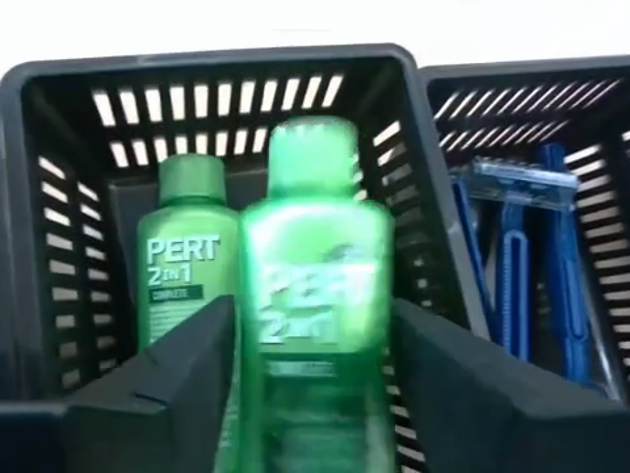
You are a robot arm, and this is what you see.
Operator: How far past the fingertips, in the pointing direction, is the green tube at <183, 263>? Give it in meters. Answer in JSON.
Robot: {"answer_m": 0.027}
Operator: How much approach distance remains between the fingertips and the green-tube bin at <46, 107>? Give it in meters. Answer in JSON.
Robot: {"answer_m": 0.024}
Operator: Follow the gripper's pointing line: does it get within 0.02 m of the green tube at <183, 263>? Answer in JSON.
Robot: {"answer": false}
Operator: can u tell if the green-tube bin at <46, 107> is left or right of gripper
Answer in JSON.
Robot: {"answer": "left"}
